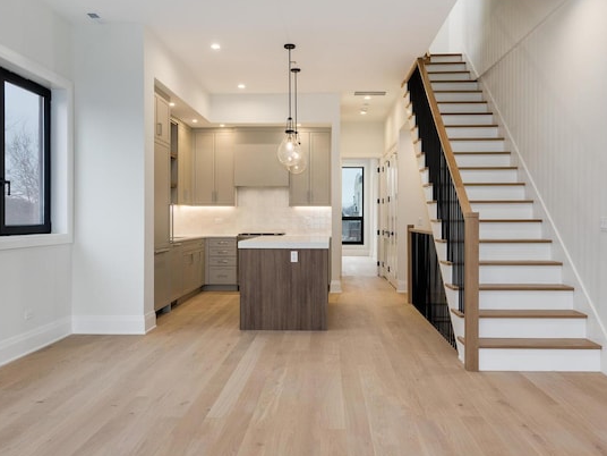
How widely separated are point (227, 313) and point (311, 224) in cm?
268

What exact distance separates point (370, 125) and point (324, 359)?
6.47 metres

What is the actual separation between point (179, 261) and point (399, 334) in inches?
122

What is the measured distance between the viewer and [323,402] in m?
2.91

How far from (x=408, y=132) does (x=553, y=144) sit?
315 centimetres

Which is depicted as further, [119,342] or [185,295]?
[185,295]

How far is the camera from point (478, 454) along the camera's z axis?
2246 mm

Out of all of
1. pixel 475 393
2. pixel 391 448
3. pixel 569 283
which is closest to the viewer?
pixel 391 448

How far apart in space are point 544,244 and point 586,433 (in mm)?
2285

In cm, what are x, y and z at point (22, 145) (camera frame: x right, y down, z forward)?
(-250, -73, 413)

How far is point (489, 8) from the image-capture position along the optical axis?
5815 mm

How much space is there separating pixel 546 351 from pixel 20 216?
14.8 feet

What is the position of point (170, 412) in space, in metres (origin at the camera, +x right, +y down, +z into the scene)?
(-0.79, 1.09, 2.74)

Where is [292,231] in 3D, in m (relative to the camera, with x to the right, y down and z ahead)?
(-0.18, 0.07, 7.90)

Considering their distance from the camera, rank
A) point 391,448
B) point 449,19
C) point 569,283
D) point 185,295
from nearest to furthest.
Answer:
1. point 391,448
2. point 569,283
3. point 185,295
4. point 449,19

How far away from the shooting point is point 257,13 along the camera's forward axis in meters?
4.36

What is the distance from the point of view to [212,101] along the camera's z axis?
7.27 metres

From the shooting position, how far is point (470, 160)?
5391 millimetres

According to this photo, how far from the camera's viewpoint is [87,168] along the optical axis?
4622 mm

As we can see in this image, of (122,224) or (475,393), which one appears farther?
(122,224)

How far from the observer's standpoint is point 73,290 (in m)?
4.66

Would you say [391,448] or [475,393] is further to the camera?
[475,393]

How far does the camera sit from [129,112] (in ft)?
15.1
